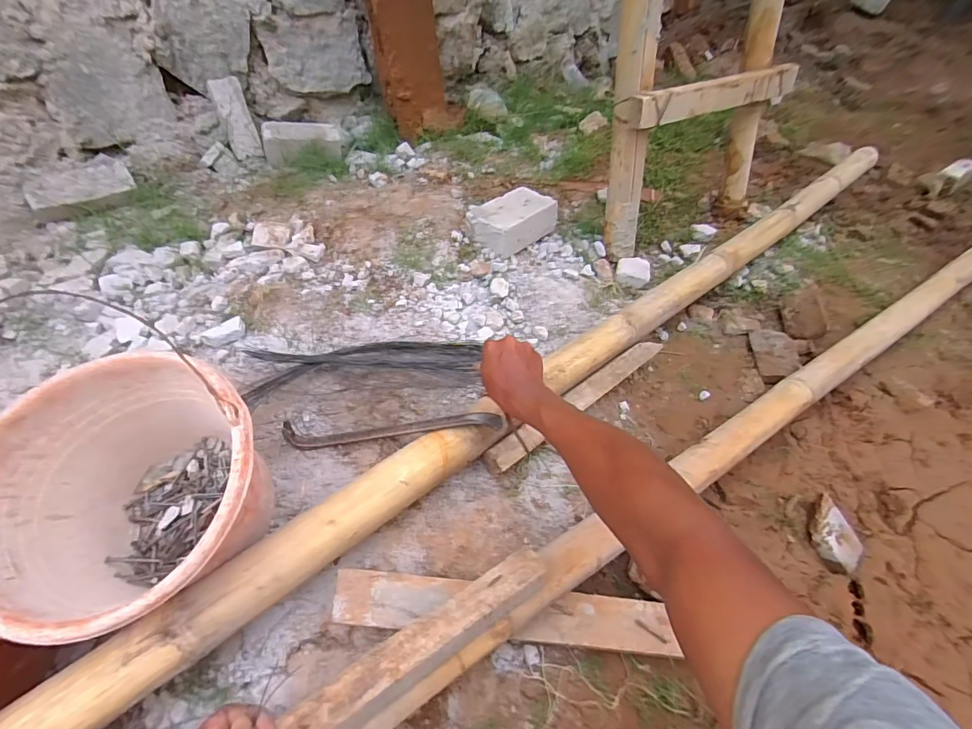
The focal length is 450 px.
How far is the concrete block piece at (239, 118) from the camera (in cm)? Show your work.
Edges: (219, 78), (249, 157)
True size: about 23.3 cm
Size in pixels = sqrt((249 - 219)^2 + (157 - 78)^2) = 85 px
Depth = focal length * true size / size in pixels = 450 * 23.3 / 85 = 123.4 cm
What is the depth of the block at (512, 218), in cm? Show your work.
Edges: (471, 237), (557, 202)
True size: about 21.7 cm
Size in pixels = sqrt((557 - 471)^2 + (237 - 202)^2) = 93 px
Depth = focal length * true size / size in pixels = 450 * 21.7 / 93 = 105.0 cm
